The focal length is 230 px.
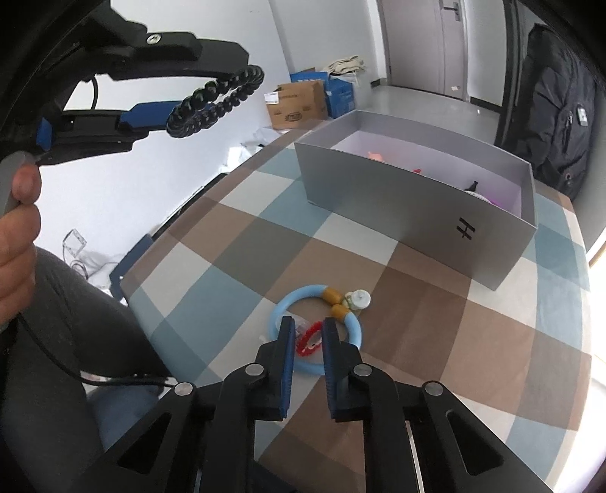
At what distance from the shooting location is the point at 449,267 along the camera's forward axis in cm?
14.9

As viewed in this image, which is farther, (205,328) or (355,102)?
(355,102)

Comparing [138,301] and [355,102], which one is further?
[355,102]

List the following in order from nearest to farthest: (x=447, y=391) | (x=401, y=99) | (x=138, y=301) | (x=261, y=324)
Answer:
(x=447, y=391), (x=261, y=324), (x=138, y=301), (x=401, y=99)

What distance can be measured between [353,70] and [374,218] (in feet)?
4.69

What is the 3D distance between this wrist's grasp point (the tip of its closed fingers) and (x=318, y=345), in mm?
14

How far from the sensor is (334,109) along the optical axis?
43.12 inches

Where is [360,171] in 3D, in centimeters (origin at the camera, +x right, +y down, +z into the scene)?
(3.4, -6.2, 14.8)

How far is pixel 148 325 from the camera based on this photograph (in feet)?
0.54

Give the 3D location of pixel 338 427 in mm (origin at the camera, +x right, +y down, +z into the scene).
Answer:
(15, 88, 103)

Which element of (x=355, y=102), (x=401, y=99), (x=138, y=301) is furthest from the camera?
(x=401, y=99)

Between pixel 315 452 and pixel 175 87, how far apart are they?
3.675 feet

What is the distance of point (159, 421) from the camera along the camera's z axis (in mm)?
47

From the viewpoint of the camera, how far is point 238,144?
1022 millimetres

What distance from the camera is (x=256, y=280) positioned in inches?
6.83

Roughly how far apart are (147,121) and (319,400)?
0.603 feet

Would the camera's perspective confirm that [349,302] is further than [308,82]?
No

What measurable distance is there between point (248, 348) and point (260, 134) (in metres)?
1.19

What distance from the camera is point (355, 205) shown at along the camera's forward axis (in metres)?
0.18

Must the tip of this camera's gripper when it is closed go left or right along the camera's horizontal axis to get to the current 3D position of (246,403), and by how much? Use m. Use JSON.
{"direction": "left", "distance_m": 0.020}

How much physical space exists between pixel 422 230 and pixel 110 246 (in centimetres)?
105.7

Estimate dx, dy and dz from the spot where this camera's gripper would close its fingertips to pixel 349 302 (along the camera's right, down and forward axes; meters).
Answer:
(0.024, -0.013, 0.014)

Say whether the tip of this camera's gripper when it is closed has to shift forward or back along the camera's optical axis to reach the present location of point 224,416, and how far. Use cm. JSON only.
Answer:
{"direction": "back", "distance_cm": 7.7}

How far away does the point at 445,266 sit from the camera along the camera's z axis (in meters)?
0.15

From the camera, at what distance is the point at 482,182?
0.16m

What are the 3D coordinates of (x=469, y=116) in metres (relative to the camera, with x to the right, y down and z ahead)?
(1.266, -1.161, 1.244)

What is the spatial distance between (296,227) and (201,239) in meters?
0.10
